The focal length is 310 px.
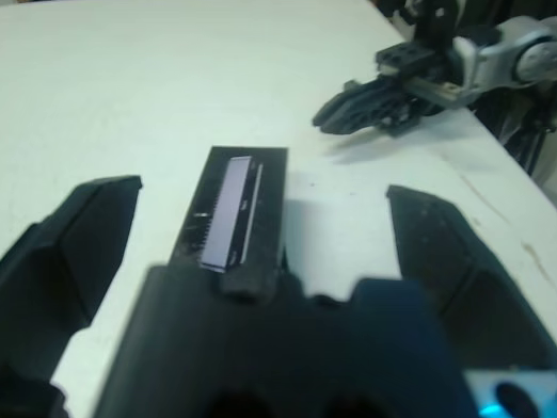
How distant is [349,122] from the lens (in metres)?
0.256

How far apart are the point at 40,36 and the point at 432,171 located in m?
0.672

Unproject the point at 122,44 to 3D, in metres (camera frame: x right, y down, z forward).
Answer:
(-0.252, -0.267, 0.500)

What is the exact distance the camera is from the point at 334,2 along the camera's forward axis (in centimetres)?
61.2

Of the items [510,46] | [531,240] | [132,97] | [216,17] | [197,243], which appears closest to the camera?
[197,243]

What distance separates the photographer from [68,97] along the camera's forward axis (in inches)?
14.79

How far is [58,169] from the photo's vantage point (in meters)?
0.279

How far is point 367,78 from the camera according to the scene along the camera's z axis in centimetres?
39.0

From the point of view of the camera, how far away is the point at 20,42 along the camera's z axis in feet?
1.725

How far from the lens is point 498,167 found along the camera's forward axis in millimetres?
270

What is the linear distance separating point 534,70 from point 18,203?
44.7 cm

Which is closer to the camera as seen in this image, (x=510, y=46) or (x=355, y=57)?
(x=510, y=46)

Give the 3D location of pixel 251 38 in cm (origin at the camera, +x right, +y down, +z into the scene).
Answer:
(-4.3, -26.5, 49.4)

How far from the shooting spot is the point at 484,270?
0.228 feet

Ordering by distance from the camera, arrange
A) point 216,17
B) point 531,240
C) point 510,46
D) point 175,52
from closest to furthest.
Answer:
point 531,240, point 510,46, point 175,52, point 216,17

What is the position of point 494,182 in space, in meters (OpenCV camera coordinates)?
(0.171, -0.021, 0.258)

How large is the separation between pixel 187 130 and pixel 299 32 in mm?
299

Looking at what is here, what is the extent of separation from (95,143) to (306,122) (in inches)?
8.39

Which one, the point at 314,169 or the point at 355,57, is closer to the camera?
the point at 314,169

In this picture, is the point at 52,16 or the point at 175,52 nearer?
the point at 175,52

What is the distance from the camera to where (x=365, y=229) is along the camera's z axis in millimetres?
227

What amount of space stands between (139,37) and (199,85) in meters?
0.225

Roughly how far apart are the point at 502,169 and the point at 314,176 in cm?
15.4
